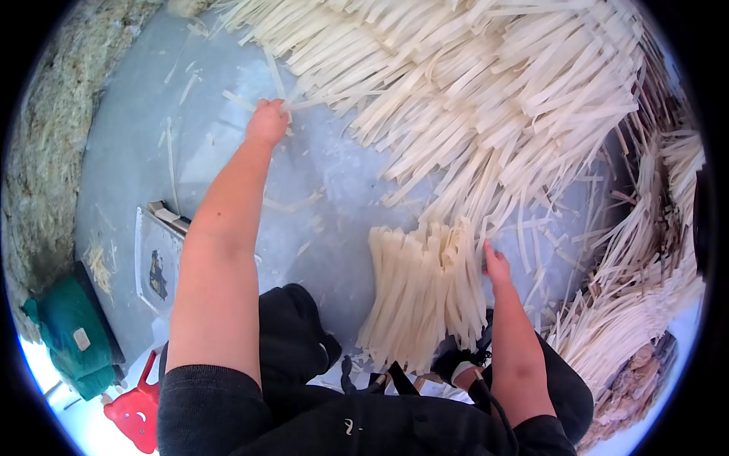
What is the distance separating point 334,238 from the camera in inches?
20.85

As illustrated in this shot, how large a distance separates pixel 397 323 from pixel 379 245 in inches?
7.62

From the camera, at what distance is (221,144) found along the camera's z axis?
49.6 cm

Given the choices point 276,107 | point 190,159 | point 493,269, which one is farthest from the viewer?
point 190,159

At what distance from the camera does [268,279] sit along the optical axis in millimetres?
556

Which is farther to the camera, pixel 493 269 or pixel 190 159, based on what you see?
pixel 190 159

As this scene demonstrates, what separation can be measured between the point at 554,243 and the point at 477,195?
0.33 metres

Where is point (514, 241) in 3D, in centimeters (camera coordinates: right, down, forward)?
(41.6, 4.6, 51.2)

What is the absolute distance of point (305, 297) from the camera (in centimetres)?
53.9

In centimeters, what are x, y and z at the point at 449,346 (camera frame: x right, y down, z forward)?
(28.2, 37.1, 59.6)

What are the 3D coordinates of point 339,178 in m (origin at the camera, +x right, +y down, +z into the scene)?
(-0.037, -0.100, 0.503)

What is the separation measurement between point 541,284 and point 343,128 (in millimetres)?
715

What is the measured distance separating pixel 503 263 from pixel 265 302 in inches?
21.05

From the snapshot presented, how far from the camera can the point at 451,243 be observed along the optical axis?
44.5cm

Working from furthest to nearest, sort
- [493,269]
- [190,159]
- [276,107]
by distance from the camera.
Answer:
[190,159] → [493,269] → [276,107]

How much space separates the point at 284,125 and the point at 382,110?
0.20 m

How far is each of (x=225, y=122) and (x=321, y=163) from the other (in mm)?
285

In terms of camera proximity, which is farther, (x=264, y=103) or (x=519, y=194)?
(x=519, y=194)

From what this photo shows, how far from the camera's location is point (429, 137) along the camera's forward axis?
458 mm

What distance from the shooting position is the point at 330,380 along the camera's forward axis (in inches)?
24.19

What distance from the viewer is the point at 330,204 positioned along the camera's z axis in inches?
20.13

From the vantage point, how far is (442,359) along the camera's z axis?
23.30 inches
